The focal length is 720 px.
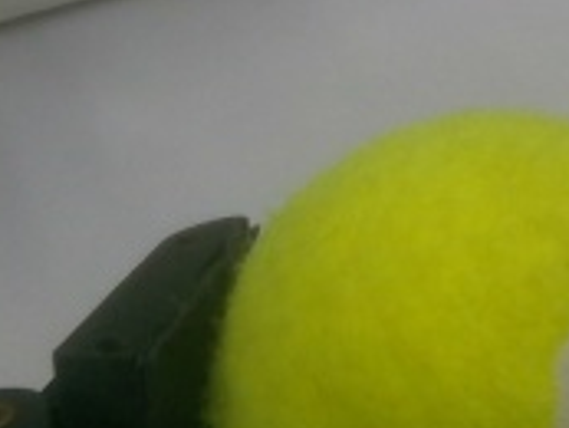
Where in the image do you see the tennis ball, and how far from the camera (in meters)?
(514, 370), 0.061 meters

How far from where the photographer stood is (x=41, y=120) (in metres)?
0.26

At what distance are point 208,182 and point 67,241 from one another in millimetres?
44

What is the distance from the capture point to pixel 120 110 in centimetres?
25.9

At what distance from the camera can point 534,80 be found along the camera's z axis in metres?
0.25

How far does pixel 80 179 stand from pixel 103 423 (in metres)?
0.18

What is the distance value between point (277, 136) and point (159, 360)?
0.585 ft

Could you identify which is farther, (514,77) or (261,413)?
(514,77)

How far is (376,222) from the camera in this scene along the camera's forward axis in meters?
0.07

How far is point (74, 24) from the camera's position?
11.57 inches

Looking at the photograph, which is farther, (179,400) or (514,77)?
(514,77)

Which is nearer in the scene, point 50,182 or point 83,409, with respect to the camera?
point 83,409

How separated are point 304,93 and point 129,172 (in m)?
0.07

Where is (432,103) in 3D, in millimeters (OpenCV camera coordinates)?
(52, -39, 248)

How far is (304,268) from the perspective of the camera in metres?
0.07

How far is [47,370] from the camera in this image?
195 mm

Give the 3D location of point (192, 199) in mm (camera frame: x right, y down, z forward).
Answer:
(-27, -5, 229)

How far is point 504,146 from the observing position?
0.242ft
